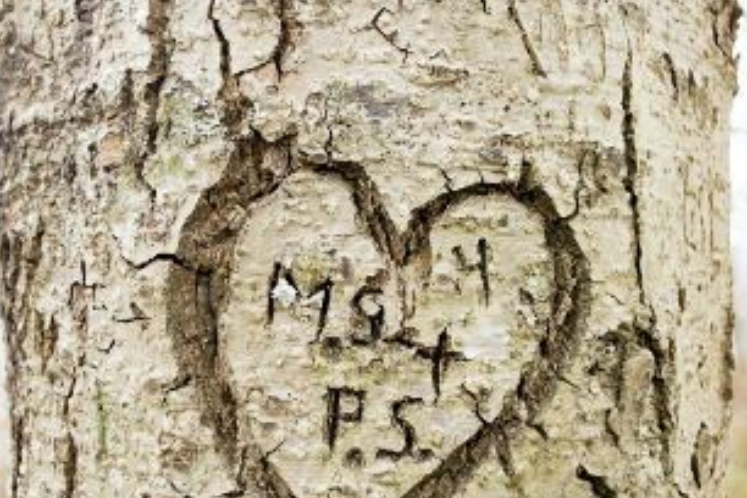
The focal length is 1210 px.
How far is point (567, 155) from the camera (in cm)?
56.2
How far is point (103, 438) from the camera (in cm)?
57.2
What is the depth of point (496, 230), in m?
0.56
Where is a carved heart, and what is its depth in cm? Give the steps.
Location: (391, 335)
Endpoints: (255, 443), (552, 213)
Apparent size = √((552 - 255)² + (443 - 213)²) = 376 px
True size ≈ 17.0 cm
Depth = focal length · true size / apparent size = 1210 · 17.0 / 376 = 54.7 cm
